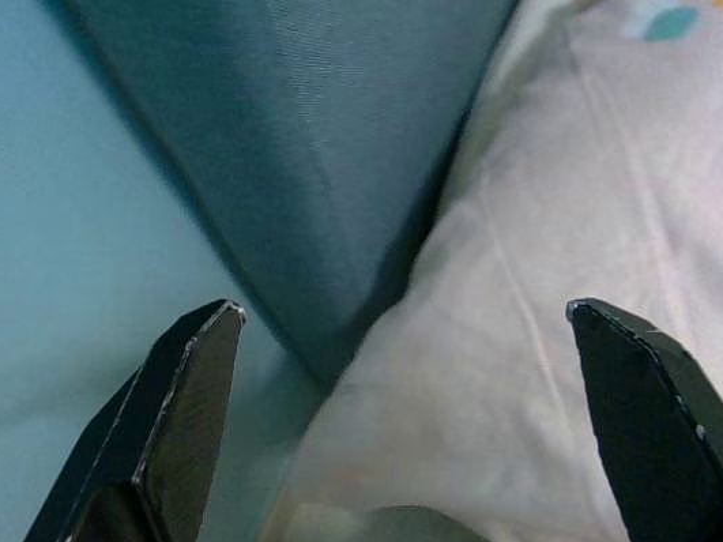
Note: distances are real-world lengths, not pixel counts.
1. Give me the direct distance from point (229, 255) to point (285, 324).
Point (285, 324) lies at a distance from point (229, 255) of about 8.1 centimetres.
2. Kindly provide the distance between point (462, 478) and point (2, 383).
The estimated distance from point (2, 383) to point (462, 478) is 20.7 centimetres.
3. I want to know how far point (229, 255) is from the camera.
The camera sees point (229, 255) at a depth of 36.3 centimetres.
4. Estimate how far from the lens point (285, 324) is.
The distance from the camera to point (285, 324) is 41.9 centimetres.
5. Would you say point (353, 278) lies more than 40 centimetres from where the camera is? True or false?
False.
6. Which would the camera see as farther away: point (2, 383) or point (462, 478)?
Of point (2, 383) and point (462, 478), the more distant from the viewpoint is point (2, 383).
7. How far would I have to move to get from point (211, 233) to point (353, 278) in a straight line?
Going straight from point (211, 233) to point (353, 278) covers 9.9 centimetres.
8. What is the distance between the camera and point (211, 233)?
Measured from the camera, point (211, 233) is 35.2 centimetres away.
